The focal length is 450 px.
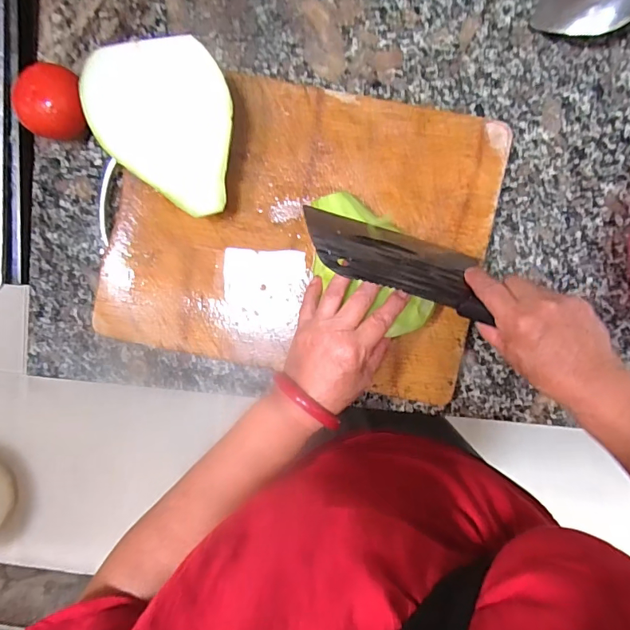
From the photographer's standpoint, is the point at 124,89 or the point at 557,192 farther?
the point at 557,192

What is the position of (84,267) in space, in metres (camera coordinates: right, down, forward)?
(-0.258, -0.053, 0.498)

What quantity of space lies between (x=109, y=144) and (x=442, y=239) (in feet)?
1.07

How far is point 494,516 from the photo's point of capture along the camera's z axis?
0.980 feet

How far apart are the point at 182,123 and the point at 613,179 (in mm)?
435

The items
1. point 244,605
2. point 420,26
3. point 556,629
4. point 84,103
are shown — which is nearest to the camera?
point 556,629

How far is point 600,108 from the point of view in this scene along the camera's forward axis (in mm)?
457

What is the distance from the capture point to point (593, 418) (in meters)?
0.34

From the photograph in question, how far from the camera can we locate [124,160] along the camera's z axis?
0.40 m

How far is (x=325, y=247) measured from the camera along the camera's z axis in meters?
0.38

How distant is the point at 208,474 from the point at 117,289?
231 mm

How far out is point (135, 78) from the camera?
0.38 m

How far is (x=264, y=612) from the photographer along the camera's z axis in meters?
0.20

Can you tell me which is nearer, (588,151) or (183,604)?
(183,604)

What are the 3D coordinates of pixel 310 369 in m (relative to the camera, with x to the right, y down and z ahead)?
(-0.004, 0.046, 0.379)

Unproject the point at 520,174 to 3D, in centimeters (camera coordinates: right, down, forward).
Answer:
(21.5, -14.7, 46.7)

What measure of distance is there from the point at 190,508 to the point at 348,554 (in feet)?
0.57

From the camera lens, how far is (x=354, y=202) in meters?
0.43

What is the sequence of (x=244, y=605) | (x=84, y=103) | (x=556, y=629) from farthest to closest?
(x=84, y=103) → (x=244, y=605) → (x=556, y=629)

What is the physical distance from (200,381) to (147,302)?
105 millimetres

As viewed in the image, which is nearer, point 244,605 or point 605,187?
point 244,605

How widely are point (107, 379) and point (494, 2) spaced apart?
0.58 meters

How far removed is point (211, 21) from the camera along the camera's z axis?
0.47 m
